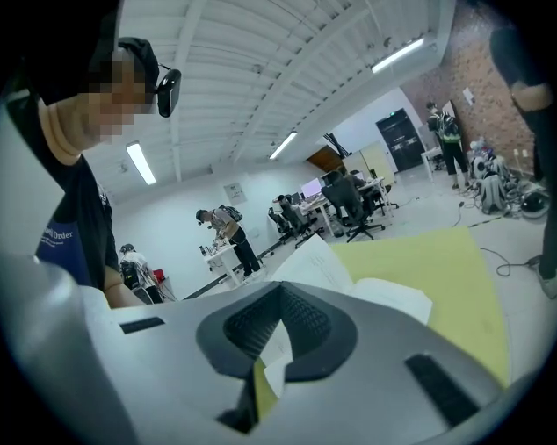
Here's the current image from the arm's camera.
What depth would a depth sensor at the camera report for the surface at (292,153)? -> Roughly 4.49 m.
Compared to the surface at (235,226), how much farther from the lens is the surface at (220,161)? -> Depth difference is 1.05 m.
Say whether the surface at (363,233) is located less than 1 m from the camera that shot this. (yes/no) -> no
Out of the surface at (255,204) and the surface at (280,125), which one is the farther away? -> The surface at (255,204) is deeper.
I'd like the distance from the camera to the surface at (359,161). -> Roughly 4.74 m.
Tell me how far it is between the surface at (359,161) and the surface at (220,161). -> Somewhere around 5.33 m.
